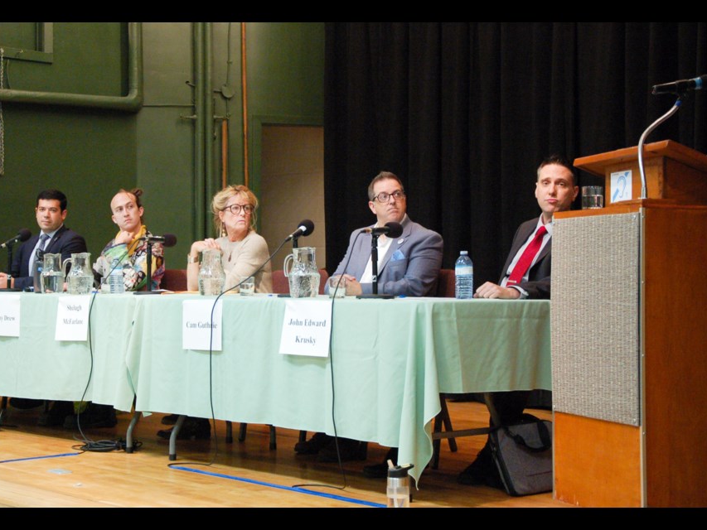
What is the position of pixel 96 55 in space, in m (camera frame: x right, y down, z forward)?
(-1.82, -1.49, 6.34)

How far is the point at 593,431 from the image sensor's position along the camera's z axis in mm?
2540

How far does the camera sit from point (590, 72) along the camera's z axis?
5.04 m

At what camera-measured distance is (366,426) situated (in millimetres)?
2726

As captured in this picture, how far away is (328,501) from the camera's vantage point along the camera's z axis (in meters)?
2.72

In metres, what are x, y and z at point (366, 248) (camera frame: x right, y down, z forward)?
(0.06, -0.07, 3.89)

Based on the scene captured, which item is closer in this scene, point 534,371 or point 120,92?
point 534,371

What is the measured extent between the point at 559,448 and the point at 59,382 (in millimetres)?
2016

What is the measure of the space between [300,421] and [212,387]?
41 cm

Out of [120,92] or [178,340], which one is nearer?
[178,340]

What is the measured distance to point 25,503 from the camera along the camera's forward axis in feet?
8.64

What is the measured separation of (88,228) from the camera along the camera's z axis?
20.9 feet

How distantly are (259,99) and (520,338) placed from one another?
4332 millimetres

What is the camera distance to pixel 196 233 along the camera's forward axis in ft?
21.6

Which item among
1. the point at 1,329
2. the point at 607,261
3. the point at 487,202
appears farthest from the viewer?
the point at 487,202

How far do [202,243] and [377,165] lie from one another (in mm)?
2438

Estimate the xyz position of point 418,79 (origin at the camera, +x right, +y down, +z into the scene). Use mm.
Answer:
(427, -1225, 5962)

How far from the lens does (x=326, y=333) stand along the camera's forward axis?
9.19ft

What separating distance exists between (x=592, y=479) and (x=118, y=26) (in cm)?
506

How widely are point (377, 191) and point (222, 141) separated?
309 cm

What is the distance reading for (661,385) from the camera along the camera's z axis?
2408mm

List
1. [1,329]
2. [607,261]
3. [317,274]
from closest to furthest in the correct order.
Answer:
[607,261]
[317,274]
[1,329]

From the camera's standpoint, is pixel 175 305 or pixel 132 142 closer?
pixel 175 305
